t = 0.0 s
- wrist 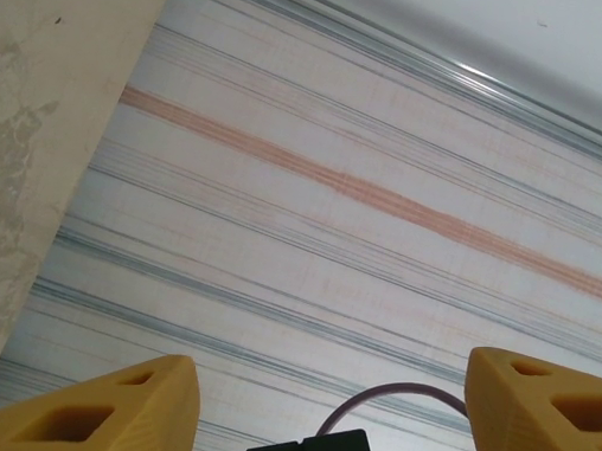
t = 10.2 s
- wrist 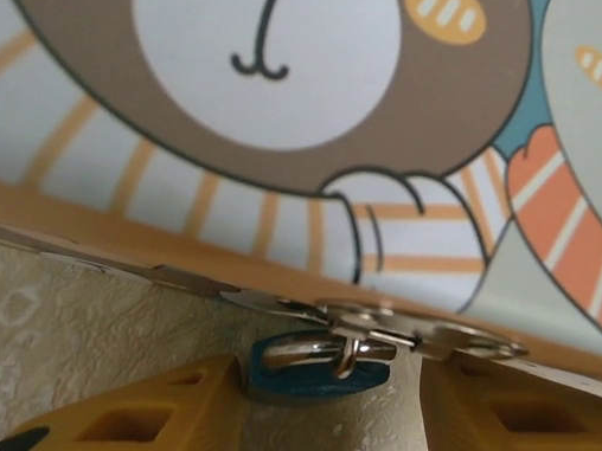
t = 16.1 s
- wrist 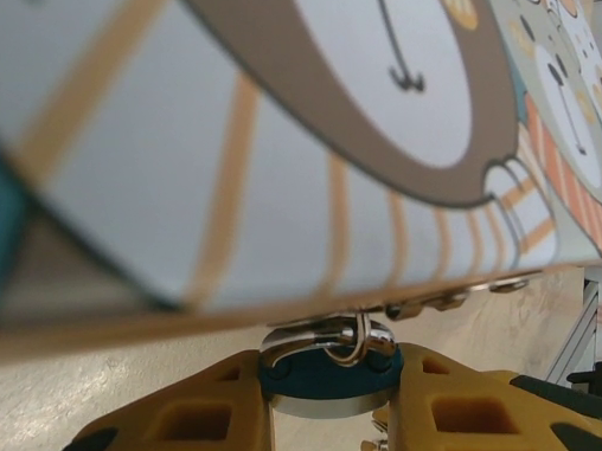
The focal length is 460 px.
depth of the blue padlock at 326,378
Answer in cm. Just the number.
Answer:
8.0
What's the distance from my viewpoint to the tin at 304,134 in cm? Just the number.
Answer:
4.2
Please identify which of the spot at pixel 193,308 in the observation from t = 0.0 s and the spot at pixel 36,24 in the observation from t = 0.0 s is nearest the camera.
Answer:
spot at pixel 36,24 in the observation from t = 0.0 s
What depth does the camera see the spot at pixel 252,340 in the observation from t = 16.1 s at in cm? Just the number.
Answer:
17.8
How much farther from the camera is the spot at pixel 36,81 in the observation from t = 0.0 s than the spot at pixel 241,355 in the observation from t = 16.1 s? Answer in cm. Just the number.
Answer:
32.1
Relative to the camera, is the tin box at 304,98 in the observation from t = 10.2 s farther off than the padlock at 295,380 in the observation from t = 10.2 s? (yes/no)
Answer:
No
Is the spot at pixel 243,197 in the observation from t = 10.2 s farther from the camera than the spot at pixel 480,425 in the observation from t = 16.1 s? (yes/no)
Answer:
No
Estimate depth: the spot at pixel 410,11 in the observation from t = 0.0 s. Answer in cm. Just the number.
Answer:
75.5
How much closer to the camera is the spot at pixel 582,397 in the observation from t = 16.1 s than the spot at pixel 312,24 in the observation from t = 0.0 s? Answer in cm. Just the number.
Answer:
60.8
